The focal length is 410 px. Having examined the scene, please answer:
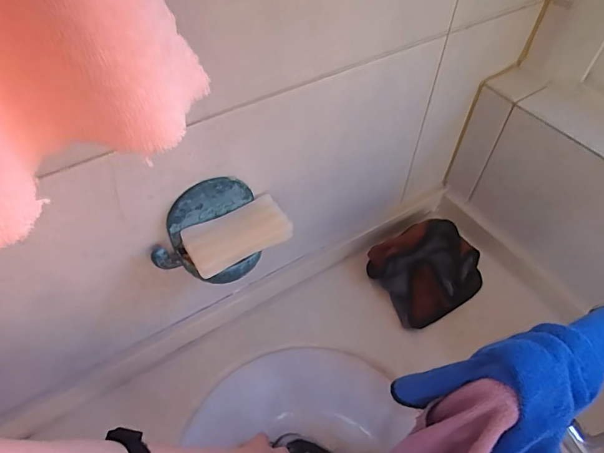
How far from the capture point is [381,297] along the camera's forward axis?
600 mm

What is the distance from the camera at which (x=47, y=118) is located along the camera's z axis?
0.183 meters

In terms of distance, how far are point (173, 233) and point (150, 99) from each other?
234 mm

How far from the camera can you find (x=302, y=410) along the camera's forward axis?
57.7cm

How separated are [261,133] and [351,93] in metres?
0.103

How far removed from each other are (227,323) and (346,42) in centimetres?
38.1

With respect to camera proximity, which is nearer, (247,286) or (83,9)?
(83,9)

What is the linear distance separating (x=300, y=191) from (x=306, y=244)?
0.349 feet

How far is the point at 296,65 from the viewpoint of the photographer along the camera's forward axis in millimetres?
358

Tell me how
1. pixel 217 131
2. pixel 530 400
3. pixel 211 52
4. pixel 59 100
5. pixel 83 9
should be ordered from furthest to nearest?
1. pixel 217 131
2. pixel 211 52
3. pixel 530 400
4. pixel 59 100
5. pixel 83 9

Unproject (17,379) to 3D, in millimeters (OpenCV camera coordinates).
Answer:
(-294, 159, 427)

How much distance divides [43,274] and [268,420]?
36.4 centimetres

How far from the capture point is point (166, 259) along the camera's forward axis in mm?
406

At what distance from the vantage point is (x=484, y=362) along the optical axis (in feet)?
0.876

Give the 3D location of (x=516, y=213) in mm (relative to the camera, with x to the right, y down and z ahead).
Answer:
(302, -18, 581)

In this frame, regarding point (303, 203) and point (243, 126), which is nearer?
point (243, 126)

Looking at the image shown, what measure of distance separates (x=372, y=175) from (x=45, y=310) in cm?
39.6

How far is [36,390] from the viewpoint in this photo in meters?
0.448

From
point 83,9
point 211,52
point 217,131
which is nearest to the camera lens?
point 83,9

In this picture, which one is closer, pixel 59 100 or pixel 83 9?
pixel 83 9

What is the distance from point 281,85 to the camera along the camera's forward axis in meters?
0.362

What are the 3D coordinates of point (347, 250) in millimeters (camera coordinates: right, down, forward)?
(68, 36, 617)

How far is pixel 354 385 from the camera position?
0.565 m
